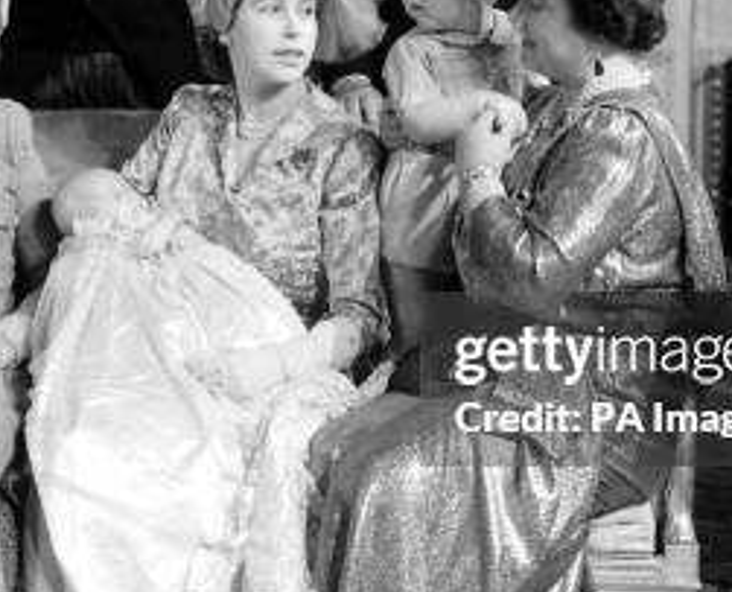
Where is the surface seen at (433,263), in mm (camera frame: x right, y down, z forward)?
(106, -51, 3602)

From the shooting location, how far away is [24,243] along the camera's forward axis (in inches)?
145

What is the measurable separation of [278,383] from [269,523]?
26 cm

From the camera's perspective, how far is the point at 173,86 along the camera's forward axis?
169 inches

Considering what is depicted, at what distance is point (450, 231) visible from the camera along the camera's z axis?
11.7 ft

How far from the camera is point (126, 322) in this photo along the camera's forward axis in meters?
3.37

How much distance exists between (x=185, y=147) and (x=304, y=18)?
0.30m

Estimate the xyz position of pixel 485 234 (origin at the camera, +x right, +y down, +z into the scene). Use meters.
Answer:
(0.17, -0.09, 3.23)

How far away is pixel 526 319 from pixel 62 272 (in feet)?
2.31

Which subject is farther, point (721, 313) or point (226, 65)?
point (226, 65)

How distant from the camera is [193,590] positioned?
3234 mm

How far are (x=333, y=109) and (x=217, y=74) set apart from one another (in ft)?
2.09

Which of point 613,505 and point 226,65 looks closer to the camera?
point 613,505

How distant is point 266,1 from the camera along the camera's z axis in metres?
3.49

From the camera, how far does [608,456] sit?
11.1ft

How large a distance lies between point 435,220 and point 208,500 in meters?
0.62

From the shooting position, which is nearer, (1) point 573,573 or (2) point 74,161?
(1) point 573,573

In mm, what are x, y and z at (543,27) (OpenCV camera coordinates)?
(263, -397, 3346)

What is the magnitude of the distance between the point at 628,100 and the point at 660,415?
1.55 feet

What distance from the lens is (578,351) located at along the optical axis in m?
3.33

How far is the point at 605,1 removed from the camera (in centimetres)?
331
